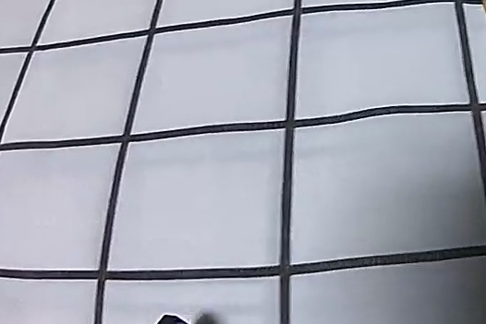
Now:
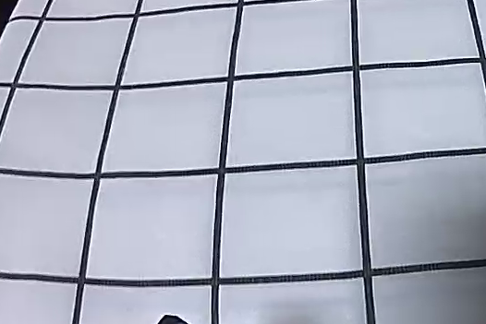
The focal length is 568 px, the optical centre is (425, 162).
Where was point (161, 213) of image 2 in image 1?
[56, 190]
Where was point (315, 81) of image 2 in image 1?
[249, 29]
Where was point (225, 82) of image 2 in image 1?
[146, 36]
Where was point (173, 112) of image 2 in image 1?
[85, 72]
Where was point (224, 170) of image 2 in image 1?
[128, 137]
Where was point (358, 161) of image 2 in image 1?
[287, 122]
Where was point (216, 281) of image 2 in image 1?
[103, 274]
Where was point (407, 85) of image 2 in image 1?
[360, 30]
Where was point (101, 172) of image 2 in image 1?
[0, 143]
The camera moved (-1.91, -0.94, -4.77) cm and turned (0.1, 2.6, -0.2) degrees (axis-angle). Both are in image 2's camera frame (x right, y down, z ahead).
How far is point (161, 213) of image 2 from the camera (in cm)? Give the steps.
Match in image 1: (56, 190)
Lens distortion: too large to triangulate
Depth ~ 17.5 cm
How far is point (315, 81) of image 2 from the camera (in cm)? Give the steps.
Match in image 1: (249, 29)
Lens distortion: too large to triangulate
Depth ~ 20.4 cm
